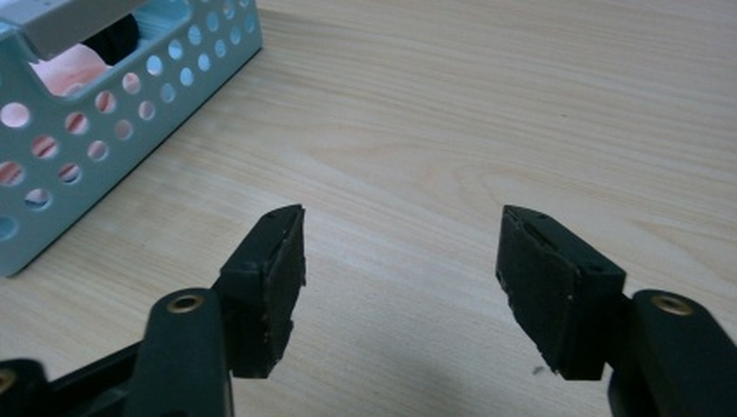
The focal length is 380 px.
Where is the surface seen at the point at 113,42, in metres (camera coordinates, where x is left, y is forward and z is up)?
(0.157, 0.231, 0.102)

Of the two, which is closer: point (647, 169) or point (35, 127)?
point (35, 127)

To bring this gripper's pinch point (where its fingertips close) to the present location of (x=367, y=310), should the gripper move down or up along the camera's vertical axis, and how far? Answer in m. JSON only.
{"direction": "down", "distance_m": 0.033}

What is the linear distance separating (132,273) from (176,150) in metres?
0.07

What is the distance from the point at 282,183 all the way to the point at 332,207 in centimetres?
2.9

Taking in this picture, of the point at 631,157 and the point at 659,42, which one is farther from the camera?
the point at 659,42

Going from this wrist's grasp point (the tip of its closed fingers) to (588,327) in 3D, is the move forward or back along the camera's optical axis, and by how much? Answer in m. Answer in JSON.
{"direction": "back", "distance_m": 0.043}

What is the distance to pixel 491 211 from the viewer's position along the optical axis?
0.17 meters

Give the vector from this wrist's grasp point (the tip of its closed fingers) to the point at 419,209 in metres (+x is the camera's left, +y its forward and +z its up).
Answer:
(-0.015, 0.062, 0.006)

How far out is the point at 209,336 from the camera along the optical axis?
2.26 inches

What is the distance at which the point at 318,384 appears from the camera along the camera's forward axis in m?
0.13

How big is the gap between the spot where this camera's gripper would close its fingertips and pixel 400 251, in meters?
0.05

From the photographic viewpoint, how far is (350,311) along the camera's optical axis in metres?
0.14

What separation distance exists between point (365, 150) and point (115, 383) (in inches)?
6.07

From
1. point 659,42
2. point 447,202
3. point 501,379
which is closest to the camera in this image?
point 501,379

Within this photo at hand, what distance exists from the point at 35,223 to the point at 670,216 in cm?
27.3

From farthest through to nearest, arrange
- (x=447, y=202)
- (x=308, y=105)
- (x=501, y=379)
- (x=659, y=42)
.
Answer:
(x=659, y=42) → (x=308, y=105) → (x=447, y=202) → (x=501, y=379)

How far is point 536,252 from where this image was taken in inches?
3.11

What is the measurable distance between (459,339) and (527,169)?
0.10 meters

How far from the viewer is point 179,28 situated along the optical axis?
0.604ft

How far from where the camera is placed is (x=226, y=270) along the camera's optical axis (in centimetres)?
6.9

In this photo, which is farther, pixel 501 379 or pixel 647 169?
pixel 647 169

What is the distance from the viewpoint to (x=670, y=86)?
23.2 centimetres

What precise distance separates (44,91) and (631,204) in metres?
0.25

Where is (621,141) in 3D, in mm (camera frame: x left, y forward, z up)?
(-136, 202, 36)

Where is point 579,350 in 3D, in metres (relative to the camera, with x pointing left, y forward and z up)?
(-0.040, 0.070, -0.027)

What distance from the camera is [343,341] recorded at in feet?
0.45
